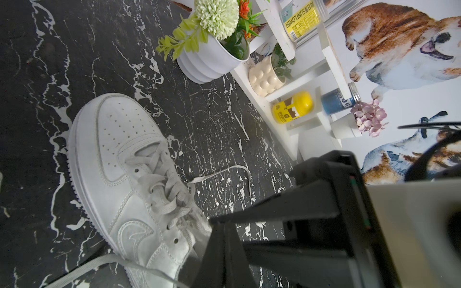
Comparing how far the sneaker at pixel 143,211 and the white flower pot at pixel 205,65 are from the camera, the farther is the white flower pot.
